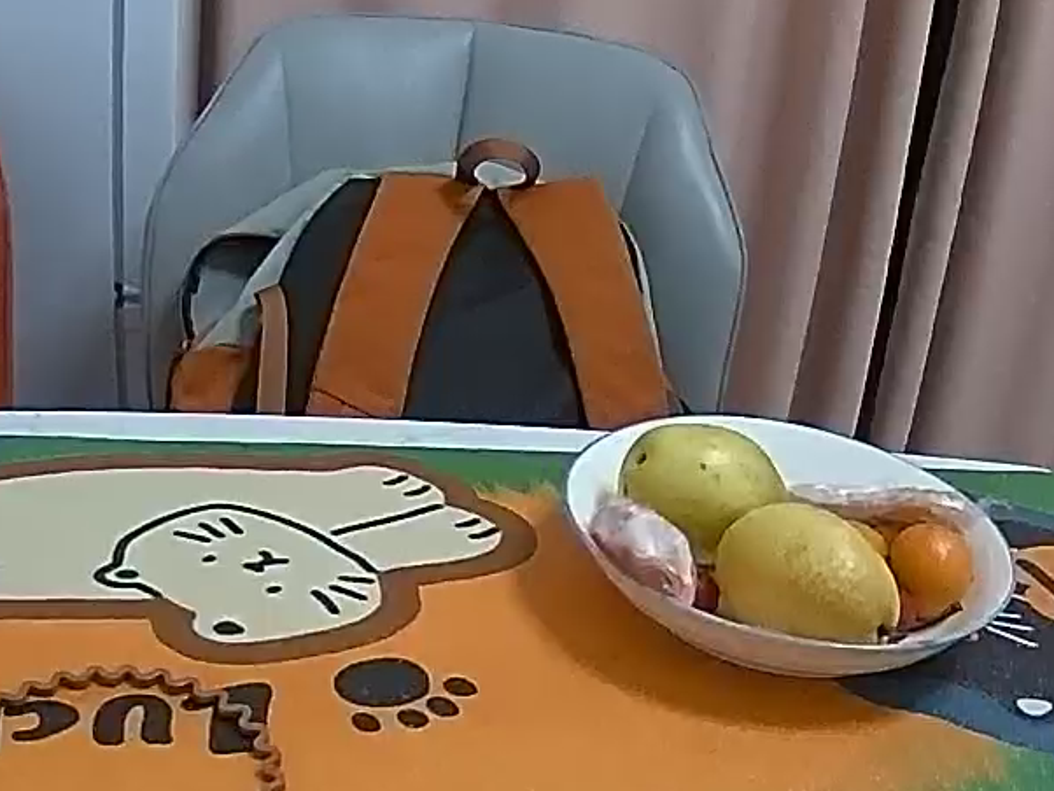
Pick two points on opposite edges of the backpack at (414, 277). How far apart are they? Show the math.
True span ≈ 34.1 cm
Edge pixels: (191, 268), (644, 288)
Apparent span = √((644 − 191)² + (288 − 268)²) = 453 px
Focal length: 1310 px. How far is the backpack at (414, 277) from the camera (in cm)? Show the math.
Distance from the camera = focal length × true span ÷ apparent span = 1310 × 34.1 ÷ 453 = 98.6 cm
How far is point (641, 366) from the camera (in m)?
0.926
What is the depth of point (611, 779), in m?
0.466
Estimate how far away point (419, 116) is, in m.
1.032
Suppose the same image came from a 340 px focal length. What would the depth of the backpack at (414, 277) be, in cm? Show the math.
Distance from the camera = focal length × true span ÷ apparent span = 340 × 34.1 ÷ 453 = 25.6 cm
